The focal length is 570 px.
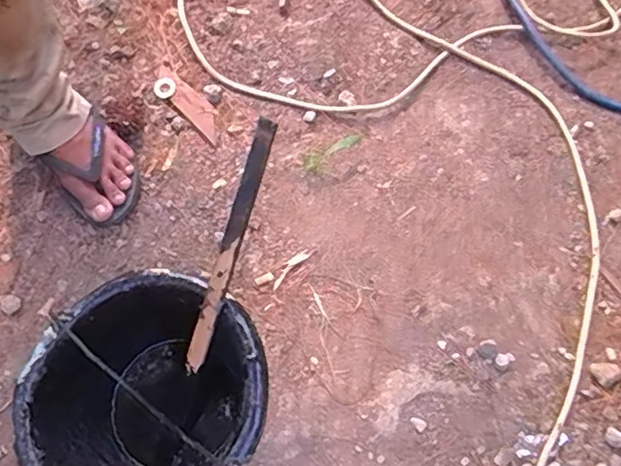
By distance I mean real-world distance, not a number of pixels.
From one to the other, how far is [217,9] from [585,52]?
0.595m

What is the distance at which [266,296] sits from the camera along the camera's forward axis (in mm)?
787

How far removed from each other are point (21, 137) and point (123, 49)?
0.215 meters

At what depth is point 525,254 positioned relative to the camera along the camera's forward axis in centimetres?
79.3

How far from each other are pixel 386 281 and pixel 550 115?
0.362m

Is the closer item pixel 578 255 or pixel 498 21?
pixel 578 255

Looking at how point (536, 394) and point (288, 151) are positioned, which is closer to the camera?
point (536, 394)

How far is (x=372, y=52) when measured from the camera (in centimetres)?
91.3

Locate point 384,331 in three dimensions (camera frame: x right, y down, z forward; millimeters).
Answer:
(98, 131, 763)

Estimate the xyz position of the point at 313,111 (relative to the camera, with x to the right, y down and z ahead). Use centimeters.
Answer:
(0.4, -18.5, 87.0)

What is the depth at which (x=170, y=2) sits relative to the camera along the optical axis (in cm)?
92.3

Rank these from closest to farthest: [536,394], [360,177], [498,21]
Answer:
[536,394] → [360,177] → [498,21]

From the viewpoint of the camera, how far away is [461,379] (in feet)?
2.413

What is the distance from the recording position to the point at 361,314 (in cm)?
77.4

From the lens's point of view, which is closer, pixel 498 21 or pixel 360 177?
pixel 360 177

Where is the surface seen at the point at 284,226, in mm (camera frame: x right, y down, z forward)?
(-37, -10, 817)

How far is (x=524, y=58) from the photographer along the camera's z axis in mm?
898

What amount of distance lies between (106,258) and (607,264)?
2.277 feet

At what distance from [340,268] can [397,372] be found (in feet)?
0.525

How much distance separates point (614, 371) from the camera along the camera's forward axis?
73.4 cm

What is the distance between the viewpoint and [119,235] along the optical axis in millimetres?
808

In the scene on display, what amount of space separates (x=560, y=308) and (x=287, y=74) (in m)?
0.527

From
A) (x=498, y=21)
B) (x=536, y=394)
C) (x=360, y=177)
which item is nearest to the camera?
(x=536, y=394)
